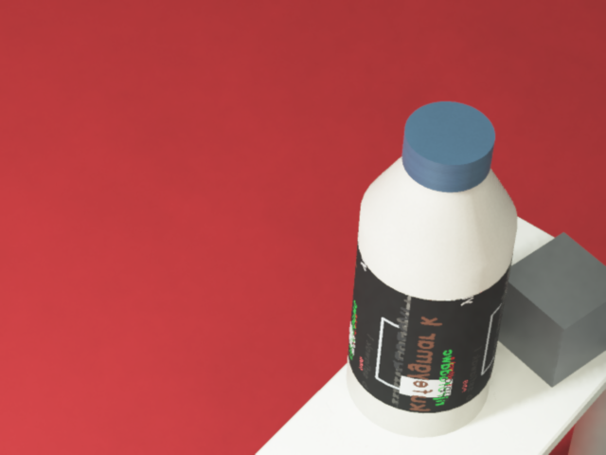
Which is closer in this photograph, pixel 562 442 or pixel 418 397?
pixel 418 397

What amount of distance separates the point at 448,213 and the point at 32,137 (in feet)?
1.685

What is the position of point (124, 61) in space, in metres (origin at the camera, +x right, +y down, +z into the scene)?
(-0.107, -0.100, 1.156)

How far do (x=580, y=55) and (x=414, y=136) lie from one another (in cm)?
56.2

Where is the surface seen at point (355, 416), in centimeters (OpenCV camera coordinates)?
(2.0, 7.1, 72.0)

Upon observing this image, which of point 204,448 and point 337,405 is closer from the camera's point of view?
point 337,405

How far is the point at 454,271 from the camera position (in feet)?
2.123

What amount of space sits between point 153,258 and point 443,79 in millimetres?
223

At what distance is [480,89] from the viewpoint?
1.151m

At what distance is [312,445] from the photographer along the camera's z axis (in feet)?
2.330

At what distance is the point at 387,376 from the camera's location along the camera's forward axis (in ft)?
2.276

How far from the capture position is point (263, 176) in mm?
1095

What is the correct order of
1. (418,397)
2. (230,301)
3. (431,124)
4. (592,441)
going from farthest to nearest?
(230,301), (592,441), (418,397), (431,124)

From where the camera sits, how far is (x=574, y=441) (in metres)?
0.801

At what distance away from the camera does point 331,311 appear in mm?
1029

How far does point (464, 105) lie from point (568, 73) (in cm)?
53.2

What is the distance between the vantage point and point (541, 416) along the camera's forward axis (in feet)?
2.372

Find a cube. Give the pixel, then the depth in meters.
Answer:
(556, 309), 0.713 meters
